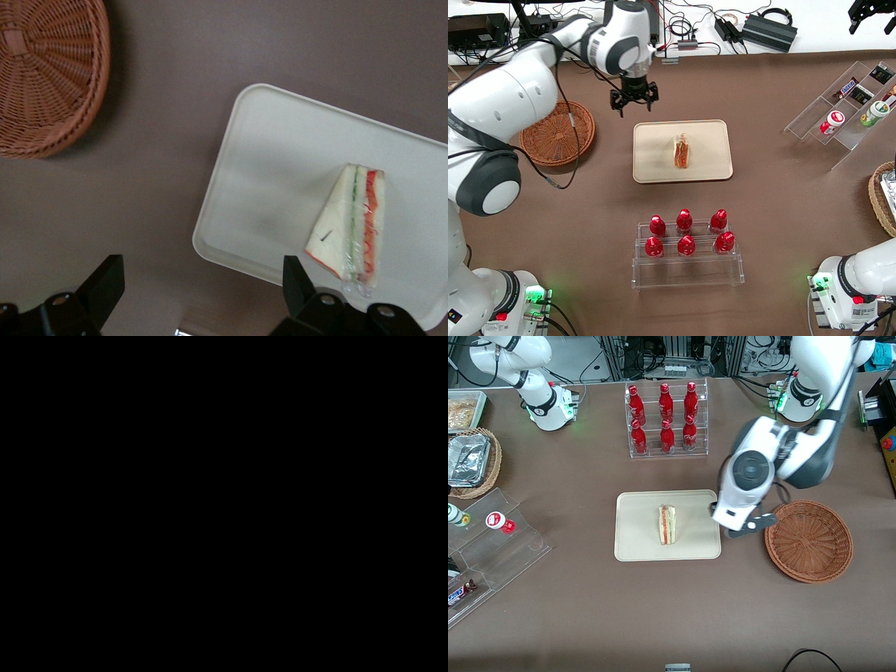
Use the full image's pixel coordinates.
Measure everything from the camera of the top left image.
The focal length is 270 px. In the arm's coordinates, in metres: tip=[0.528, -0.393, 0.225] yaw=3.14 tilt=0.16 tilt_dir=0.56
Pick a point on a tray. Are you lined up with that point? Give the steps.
Tray: at (280, 168)
Where the gripper would land: (238, 169)
Gap right in the picture ~ 0.057 m
Gap up in the picture ~ 0.003 m
Picture right, in the arm's axes = (cos(yaw), sin(yaw)) = (cos(3.14), sin(3.14)) = (-1.000, 0.002)
Picture up, in the arm's axes = (-sin(yaw), cos(yaw)) = (-0.002, -1.000)
Move = gap right * picture right + gap up * picture up = 0.057 * (-1.000, 0.002) + 0.003 * (-0.002, -1.000) = (-0.057, -0.003) m
New position = tip + move = (0.528, -0.393) + (-0.057, -0.003) = (0.471, -0.396) m
Distance to move = sqrt((-0.057)**2 + (-0.003)**2) = 0.057 m
Lined up (within 0.02 m)? 0.057 >= 0.02, so no
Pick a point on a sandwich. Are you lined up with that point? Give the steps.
Sandwich: at (350, 224)
Where the gripper would land: (238, 169)
Gap right in the picture ~ 0.133 m
Gap up in the picture ~ -0.045 m
Picture right, in the arm's axes = (cos(yaw), sin(yaw)) = (cos(3.14), sin(3.14)) = (-1.000, 0.002)
Picture up, in the arm's axes = (-sin(yaw), cos(yaw)) = (-0.002, -1.000)
Move = gap right * picture right + gap up * picture up = 0.133 * (-1.000, 0.002) + (-0.045) * (-0.002, -1.000) = (-0.133, 0.045) m
New position = tip + move = (0.528, -0.393) + (-0.133, 0.045) = (0.395, -0.348) m
Distance to move = sqrt((-0.133)**2 + 0.045**2) = 0.140 m
Lined up (within 0.02 m)? 0.140 >= 0.02, so no
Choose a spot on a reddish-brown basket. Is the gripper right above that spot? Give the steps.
Reddish-brown basket: at (42, 77)
Where the gripper would land: (238, 169)
Gap right in the picture ~ -0.262 m
Gap up in the picture ~ 0.128 m
Picture right, in the arm's axes = (cos(yaw), sin(yaw)) = (cos(3.14), sin(3.14)) = (-1.000, 0.002)
Picture up, in the arm's axes = (-sin(yaw), cos(yaw)) = (-0.002, -1.000)
Move = gap right * picture right + gap up * picture up = -0.262 * (-1.000, 0.002) + 0.128 * (-0.002, -1.000) = (0.262, -0.129) m
New position = tip + move = (0.528, -0.393) + (0.262, -0.129) = (0.790, -0.522) m
Distance to move = sqrt(0.262**2 + (-0.129)**2) = 0.292 m
Lined up (within 0.02 m)? 0.292 >= 0.02, so no
